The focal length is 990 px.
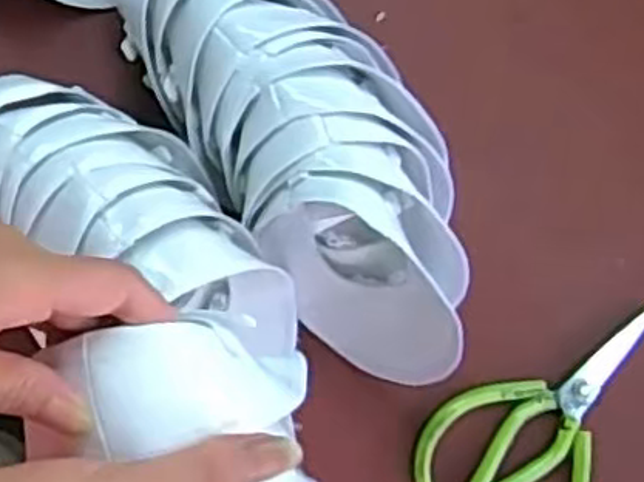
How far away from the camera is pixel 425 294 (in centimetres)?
57.8

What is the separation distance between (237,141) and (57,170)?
0.335 ft

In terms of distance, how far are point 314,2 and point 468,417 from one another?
27.0 centimetres

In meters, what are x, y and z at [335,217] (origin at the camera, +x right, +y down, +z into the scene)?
(0.008, -0.015, 0.596)

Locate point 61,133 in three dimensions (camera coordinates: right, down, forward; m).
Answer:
(-0.145, -0.060, 0.541)

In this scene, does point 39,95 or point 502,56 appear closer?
point 39,95

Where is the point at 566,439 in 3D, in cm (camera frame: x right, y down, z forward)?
(14.8, 12.1, 63.5)

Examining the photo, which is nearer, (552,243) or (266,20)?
(266,20)

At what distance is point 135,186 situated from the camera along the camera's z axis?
523 millimetres

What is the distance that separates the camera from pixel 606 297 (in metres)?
0.65

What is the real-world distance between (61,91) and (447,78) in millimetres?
255

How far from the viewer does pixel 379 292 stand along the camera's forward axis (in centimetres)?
58.9

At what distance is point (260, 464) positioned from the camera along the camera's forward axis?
0.37m

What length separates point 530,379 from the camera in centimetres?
63.8

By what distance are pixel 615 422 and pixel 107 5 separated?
0.42 m

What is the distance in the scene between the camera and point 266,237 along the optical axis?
58.2cm

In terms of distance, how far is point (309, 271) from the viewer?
60.4 centimetres

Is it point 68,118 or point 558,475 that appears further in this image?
point 558,475

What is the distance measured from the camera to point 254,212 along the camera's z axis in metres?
0.54

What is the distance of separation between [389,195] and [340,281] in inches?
3.27

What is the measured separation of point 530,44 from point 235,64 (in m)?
0.23
